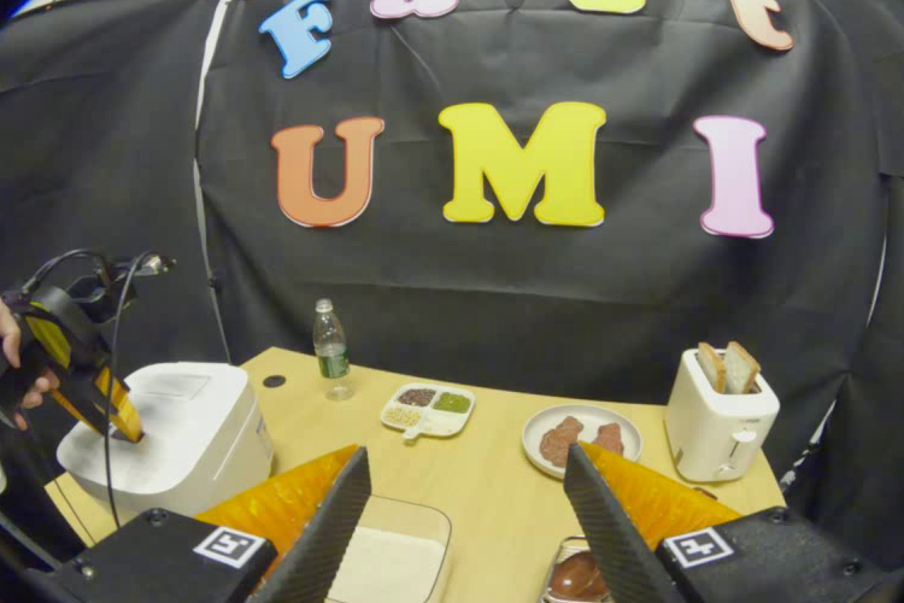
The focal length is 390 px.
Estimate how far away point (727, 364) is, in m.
0.55
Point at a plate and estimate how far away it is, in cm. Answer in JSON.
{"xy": [594, 416], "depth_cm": 67.1}
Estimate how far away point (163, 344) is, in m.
0.99
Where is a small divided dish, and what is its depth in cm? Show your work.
Pixel: (423, 407)
Opposite edges: (384, 407), (472, 411)
Size in pixels = √((472 − 384)² + (411 − 407)²) = 88 px
Physical size ≈ 17.5 cm
Depth = focal length × physical size / size in pixels = 390 × 17.5 / 88 = 77.6 cm
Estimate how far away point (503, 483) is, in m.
0.54
